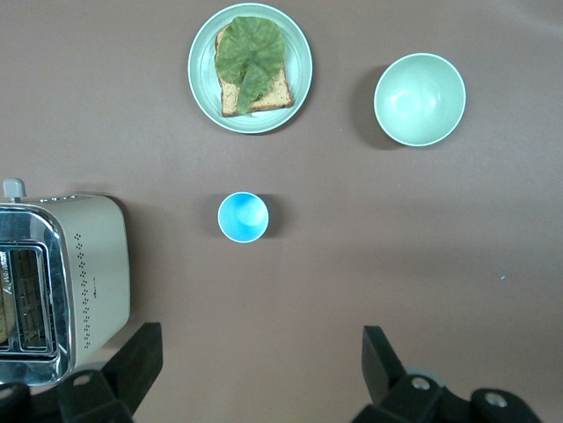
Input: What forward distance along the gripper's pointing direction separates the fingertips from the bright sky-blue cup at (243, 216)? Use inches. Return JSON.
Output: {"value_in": 17}
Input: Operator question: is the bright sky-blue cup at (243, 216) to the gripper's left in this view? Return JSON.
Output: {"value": true}
